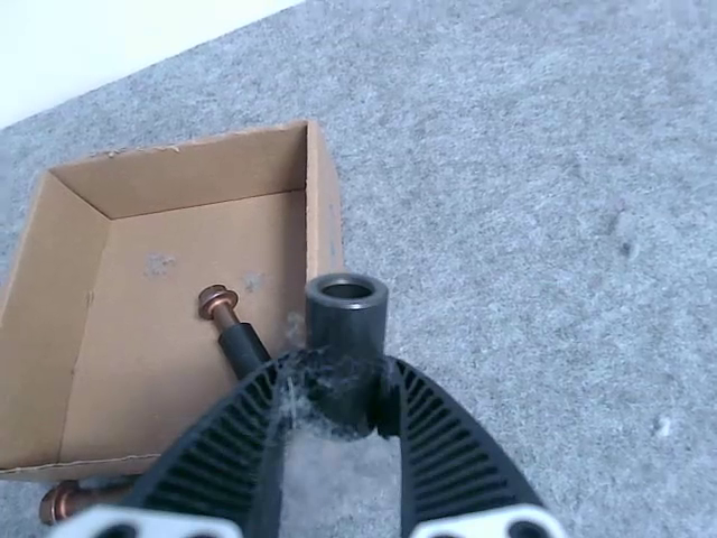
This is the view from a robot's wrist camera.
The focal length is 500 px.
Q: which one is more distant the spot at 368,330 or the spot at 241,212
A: the spot at 241,212
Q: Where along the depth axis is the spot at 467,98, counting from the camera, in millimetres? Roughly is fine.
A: 308 mm
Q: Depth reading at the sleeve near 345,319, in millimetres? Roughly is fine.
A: 104 mm
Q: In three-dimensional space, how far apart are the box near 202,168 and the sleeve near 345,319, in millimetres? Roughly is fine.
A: 203 mm
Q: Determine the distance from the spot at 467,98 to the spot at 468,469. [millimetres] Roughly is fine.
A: 264 mm
